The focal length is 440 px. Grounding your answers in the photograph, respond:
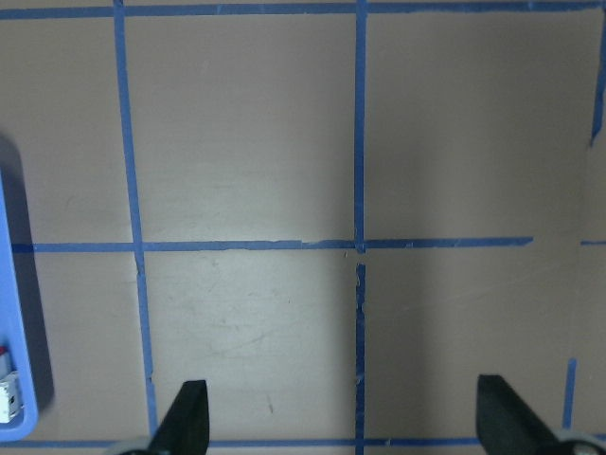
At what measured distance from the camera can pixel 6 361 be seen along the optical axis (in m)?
0.47

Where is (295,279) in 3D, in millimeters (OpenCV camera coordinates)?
(-16, 56, 478)

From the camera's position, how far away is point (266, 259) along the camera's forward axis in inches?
18.64

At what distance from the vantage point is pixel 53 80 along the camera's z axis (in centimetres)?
43.6

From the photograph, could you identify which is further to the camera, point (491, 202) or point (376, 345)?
point (376, 345)

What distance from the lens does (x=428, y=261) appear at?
47.5 centimetres

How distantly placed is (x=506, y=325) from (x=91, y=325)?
45.7cm

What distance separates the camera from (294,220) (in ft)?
1.53

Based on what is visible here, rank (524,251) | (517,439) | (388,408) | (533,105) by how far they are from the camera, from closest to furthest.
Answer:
(517,439) < (533,105) < (524,251) < (388,408)

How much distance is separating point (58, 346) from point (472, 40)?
0.54 metres

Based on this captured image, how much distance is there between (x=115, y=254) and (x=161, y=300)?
6.9cm

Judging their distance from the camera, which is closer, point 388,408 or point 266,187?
point 266,187

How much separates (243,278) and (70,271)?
0.607 ft

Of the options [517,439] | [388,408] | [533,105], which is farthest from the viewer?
[388,408]

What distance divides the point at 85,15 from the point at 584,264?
569mm

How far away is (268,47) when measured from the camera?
0.43 metres

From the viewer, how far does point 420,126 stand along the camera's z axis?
0.45 m

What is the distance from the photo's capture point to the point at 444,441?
0.52 meters

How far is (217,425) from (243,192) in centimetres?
27.2

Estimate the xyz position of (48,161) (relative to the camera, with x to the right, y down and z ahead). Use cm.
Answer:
(-26.8, -6.7, 45.2)

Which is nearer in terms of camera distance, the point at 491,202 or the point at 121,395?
the point at 491,202

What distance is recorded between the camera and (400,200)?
1.518 ft

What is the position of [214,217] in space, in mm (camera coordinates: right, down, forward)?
(-101, -10, 465)
